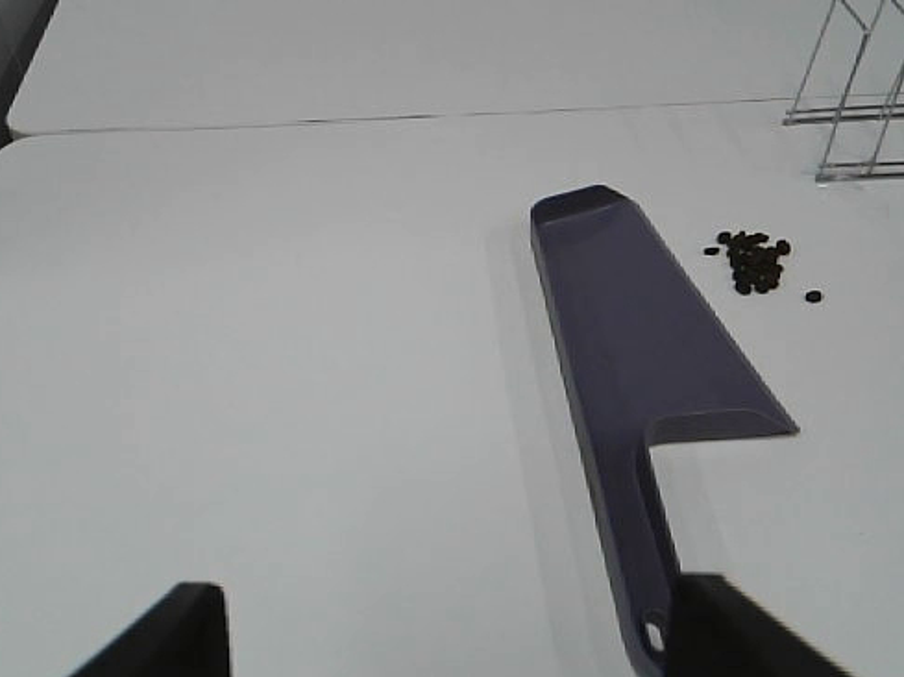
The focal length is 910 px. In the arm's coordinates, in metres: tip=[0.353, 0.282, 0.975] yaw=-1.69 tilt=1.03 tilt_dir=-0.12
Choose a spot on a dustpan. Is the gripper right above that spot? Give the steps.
Dustpan: pixel (647, 370)
Going straight down, the gripper lands: below the image
Error right in the image ≈ 0.122 m
Error up in the image ≈ 0.279 m
Image right, in the arm's axes = (cos(yaw), sin(yaw)) = (cos(-1.69), sin(-1.69)) = (-0.119, -0.993)
Image up, in the arm's axes = (-sin(yaw), cos(yaw)) = (0.993, -0.119)
Move = error right × image right + error up × image up = 0.122 × (-0.119, -0.993) + 0.279 × (0.993, -0.119) = (0.263, -0.154) m
New position = tip + move = (0.353, 0.282) + (0.263, -0.154) = (0.616, 0.128) m
Length of the move = √(0.263² + (-0.154)²) = 0.305 m
Lined up (within 0.02 m)? 0.305 ≥ 0.02, so no
